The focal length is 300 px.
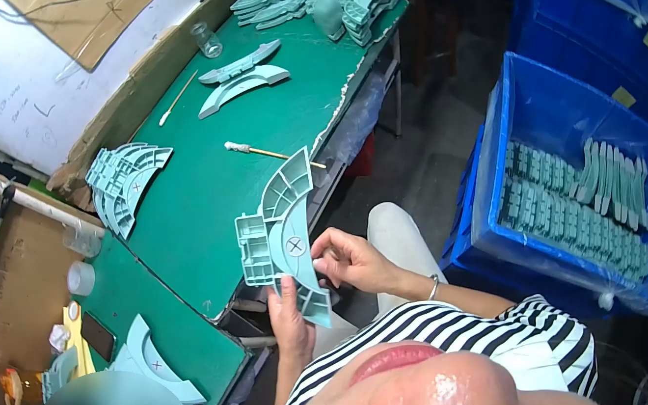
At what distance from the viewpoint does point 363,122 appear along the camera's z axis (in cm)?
83.6

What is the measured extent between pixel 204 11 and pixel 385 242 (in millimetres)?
842

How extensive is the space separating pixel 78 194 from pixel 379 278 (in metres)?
0.788

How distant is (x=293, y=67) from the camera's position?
71.4 cm

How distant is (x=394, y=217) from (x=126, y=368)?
0.730 meters

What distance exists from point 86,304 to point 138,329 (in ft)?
0.913

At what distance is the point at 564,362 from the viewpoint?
0.480 ft

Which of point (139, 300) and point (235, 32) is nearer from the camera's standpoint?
point (139, 300)

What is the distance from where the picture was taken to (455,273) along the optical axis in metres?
0.924

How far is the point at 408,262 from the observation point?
660 mm

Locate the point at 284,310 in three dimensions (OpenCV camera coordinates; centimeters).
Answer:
(-5.3, 14.6, 38.9)

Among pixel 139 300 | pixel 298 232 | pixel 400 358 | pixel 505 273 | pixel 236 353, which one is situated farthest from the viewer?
pixel 505 273

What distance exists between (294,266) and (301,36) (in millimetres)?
660

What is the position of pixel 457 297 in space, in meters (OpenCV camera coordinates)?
(0.187, 0.128, 0.375)

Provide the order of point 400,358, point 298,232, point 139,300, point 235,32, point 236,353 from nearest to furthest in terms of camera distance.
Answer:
point 400,358 → point 298,232 → point 236,353 → point 139,300 → point 235,32

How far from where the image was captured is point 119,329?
0.557 metres

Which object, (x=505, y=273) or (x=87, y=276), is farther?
(x=505, y=273)

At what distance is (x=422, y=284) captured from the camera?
0.382 meters

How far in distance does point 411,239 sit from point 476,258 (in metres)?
0.260

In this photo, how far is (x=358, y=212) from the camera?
129.5cm

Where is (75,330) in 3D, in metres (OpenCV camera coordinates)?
(-0.694, 0.346, 0.572)

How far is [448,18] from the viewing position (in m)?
1.287
